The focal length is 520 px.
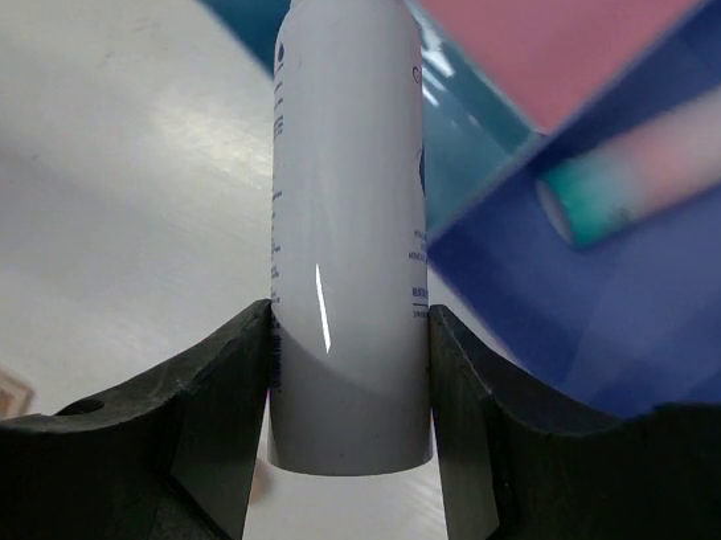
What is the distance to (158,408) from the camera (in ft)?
0.245

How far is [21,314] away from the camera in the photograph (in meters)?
0.356

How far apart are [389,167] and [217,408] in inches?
2.76

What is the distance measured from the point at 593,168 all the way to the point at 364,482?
226 millimetres

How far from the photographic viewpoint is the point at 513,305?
300 mm

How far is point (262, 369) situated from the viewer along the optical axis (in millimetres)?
129

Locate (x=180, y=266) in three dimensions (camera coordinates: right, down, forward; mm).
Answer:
(-115, -2, 335)

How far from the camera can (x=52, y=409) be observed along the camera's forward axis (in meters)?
0.357

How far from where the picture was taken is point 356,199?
4.97 inches

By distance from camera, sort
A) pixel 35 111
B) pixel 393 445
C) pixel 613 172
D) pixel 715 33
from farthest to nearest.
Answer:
pixel 35 111
pixel 715 33
pixel 613 172
pixel 393 445

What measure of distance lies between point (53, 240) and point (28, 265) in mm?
26

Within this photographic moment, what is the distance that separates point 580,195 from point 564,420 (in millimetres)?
204

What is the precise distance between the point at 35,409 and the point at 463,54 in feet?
1.164

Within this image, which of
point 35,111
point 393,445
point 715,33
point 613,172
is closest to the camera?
point 393,445

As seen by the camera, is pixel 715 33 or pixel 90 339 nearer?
pixel 715 33

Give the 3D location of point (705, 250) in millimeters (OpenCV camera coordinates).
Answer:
(192, -11, 282)

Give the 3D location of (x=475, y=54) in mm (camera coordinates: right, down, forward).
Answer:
(67, -125, 294)

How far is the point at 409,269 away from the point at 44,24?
34.8 cm

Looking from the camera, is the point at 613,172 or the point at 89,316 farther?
the point at 89,316

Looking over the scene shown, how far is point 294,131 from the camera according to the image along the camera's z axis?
0.133 m

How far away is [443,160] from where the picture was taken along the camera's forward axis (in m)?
0.301

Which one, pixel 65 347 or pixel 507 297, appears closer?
pixel 507 297

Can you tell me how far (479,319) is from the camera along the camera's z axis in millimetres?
302
